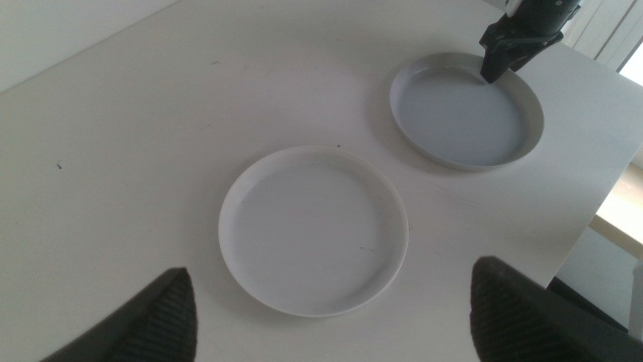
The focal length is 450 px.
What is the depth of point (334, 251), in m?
0.46
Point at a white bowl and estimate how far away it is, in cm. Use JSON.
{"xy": [313, 230], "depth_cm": 47.8}
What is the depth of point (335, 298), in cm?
43.2
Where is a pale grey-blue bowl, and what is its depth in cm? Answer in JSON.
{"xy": [465, 111], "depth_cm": 59.5}
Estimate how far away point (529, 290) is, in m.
0.10
